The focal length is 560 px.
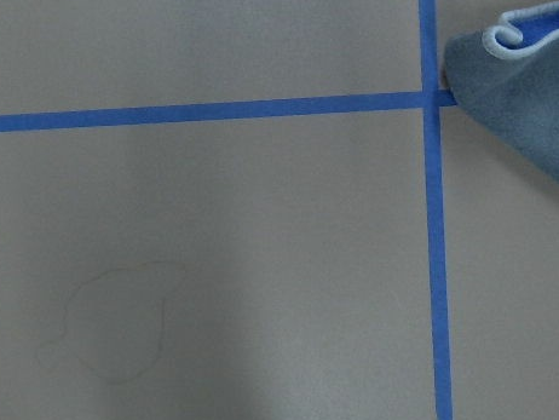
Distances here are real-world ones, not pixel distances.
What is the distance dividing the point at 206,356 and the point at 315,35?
0.672ft

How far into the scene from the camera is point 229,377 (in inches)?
13.34

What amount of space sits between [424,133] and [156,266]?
0.18 meters

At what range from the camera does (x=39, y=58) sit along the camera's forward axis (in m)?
0.34

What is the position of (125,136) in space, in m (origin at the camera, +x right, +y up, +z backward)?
(-0.094, 0.045, -0.341)

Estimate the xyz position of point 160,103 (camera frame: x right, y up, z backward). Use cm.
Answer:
(-7.2, 6.4, -34.0)

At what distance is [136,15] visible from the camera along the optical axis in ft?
1.12

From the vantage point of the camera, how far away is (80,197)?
34.1 cm

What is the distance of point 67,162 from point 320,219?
6.21 inches

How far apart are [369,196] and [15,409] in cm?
25.5

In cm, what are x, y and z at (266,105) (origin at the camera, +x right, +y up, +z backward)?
(-0.8, 6.3, -34.0)

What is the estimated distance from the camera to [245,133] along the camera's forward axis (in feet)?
1.11

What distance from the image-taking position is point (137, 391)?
1.114 ft

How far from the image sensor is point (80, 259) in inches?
13.40

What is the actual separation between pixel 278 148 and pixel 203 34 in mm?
82

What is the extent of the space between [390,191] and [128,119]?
0.538ft

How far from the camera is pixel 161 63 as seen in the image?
13.40 inches

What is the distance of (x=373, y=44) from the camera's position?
0.34 metres
